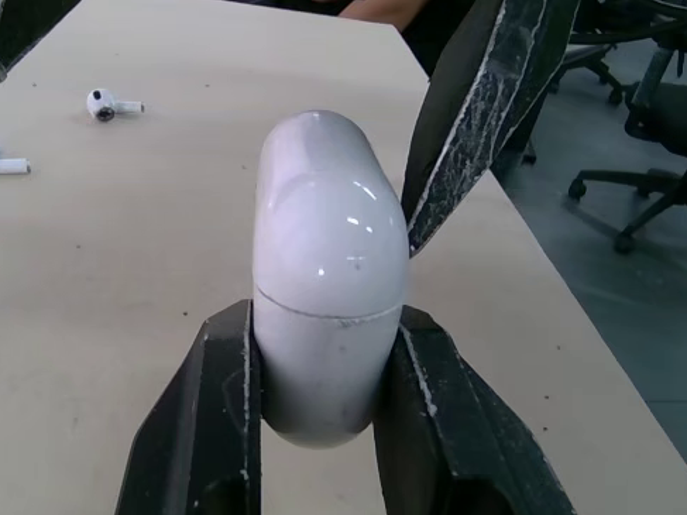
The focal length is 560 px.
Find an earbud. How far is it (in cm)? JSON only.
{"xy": [105, 106], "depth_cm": 28.1}
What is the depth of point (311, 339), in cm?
6.9
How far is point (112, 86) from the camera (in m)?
0.32
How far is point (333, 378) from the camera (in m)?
0.07
